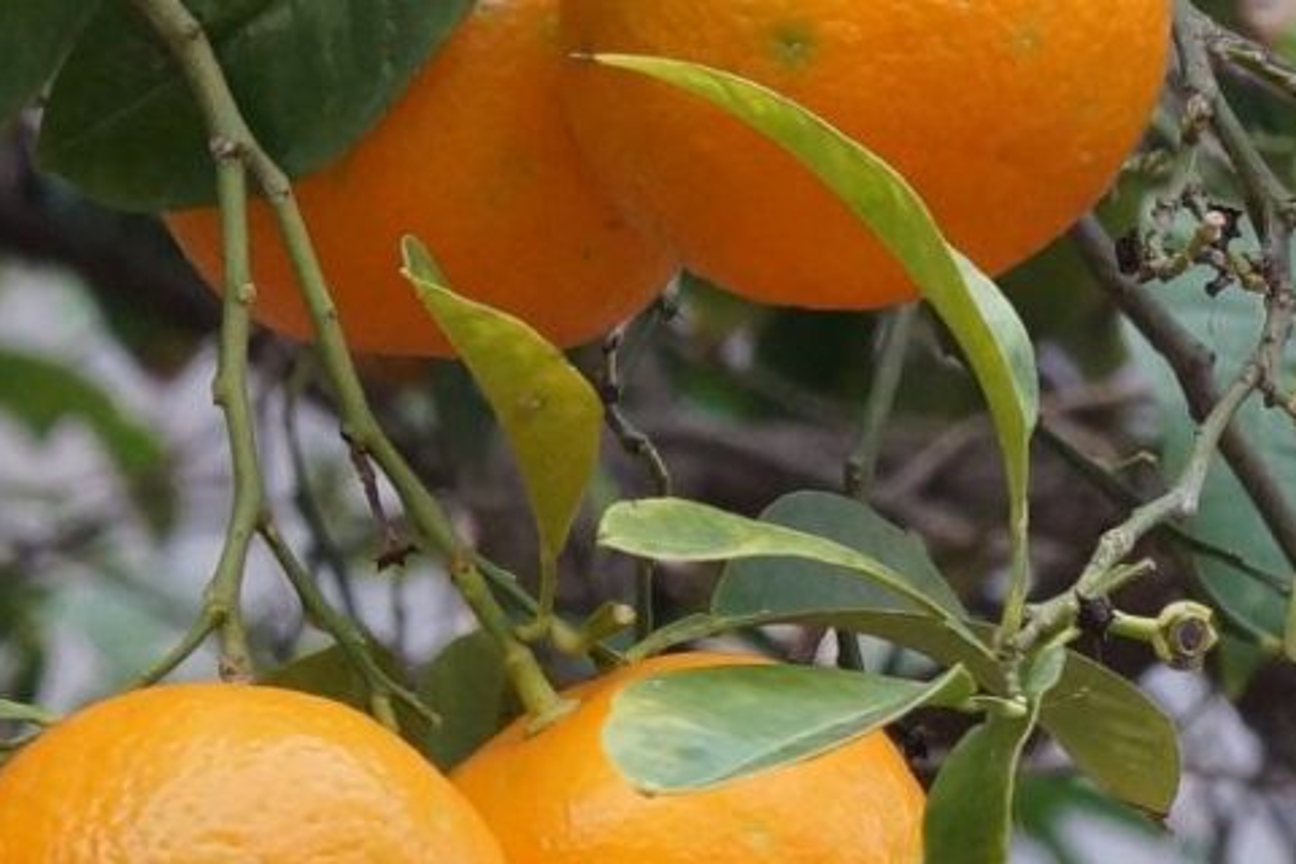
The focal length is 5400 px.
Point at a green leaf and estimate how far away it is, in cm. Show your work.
Pixel: (895, 233)
Edges: (652, 55), (1038, 417)
Span in the image = √((1038 - 652)² + (417 - 55)²) = 529 px
Actual span ≈ 6.2 cm
Distance = focal length · actual span / span in the image = 5400 · 6.2 / 529 = 63.3 cm
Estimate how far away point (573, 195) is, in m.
0.74
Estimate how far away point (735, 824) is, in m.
0.67
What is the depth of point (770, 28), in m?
0.69
